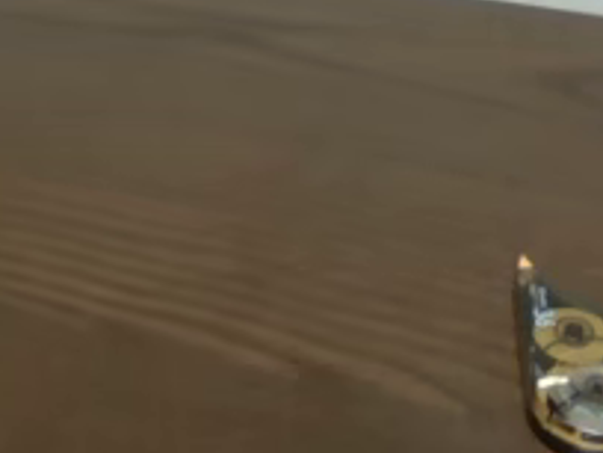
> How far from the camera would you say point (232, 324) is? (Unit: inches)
About 14.4 in.
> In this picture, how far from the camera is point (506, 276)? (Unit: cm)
Looks like 38.6 cm.
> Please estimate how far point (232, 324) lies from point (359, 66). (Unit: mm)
Somewhere around 214 mm.
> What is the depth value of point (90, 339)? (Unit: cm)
About 36.3 cm from the camera.
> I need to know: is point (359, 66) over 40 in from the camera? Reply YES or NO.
NO.
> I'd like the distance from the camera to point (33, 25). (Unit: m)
It's roughly 0.572 m from the lens.
